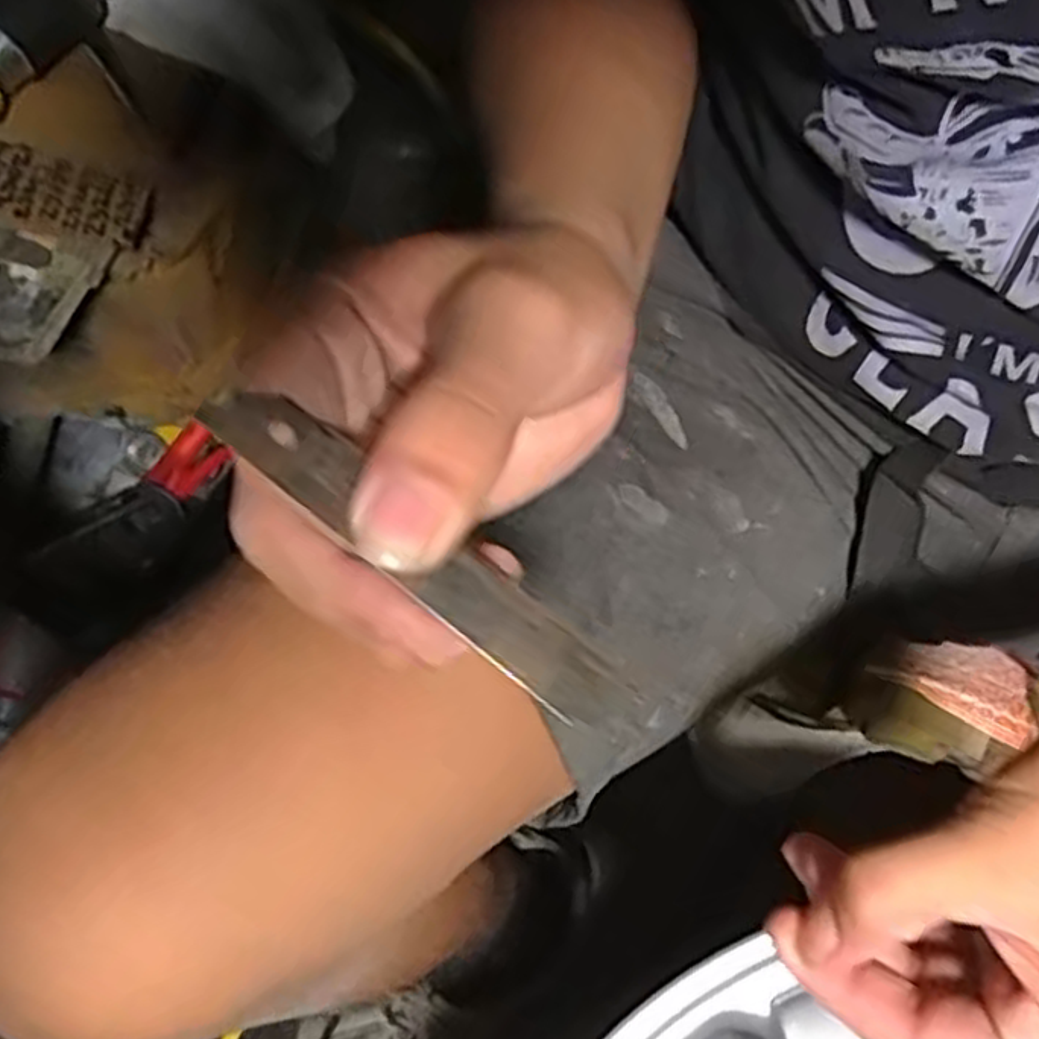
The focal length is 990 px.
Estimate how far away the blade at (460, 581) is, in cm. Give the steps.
Endpoints: (230, 393), (619, 719)
Actual span ≈ 9.8 cm
Span in pixels = √((619 - 230)² + (719 - 393)²) = 508 px
Distance from the camera = focal length · actual span / span in pixels = 990 · 9.8 / 508 = 19.1 cm
